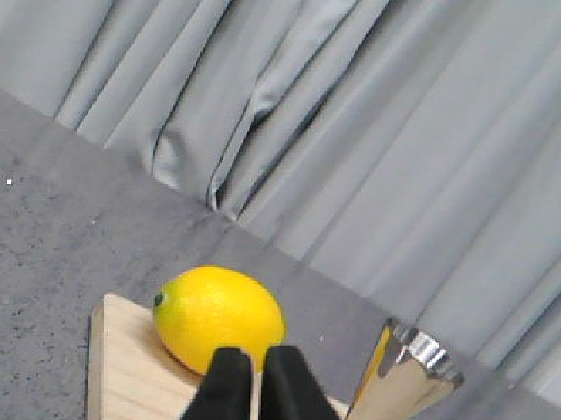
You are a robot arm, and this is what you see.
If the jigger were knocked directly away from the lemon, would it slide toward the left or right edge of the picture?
right
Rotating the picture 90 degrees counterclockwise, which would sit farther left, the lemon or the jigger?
the lemon
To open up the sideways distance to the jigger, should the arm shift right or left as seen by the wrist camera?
left
